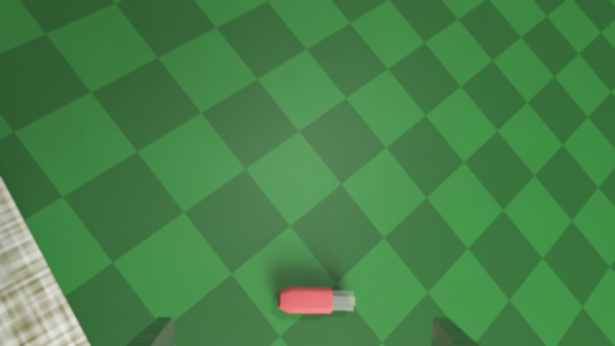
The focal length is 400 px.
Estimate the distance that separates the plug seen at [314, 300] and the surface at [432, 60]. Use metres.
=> About 0.218 metres.
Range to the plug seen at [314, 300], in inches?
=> About 9.4 inches.
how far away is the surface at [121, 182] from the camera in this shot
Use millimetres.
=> About 240 millimetres.
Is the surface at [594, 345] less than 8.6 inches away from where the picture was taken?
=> No.
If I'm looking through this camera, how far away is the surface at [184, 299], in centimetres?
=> About 23.2 centimetres.
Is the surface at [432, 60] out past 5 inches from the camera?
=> Yes.
